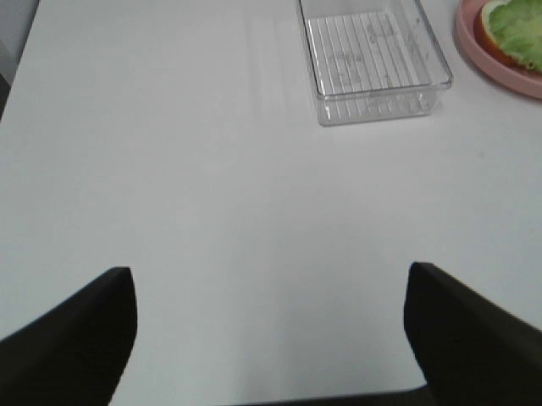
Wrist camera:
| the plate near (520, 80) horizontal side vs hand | Right. |
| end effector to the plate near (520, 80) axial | 34.6 cm. |
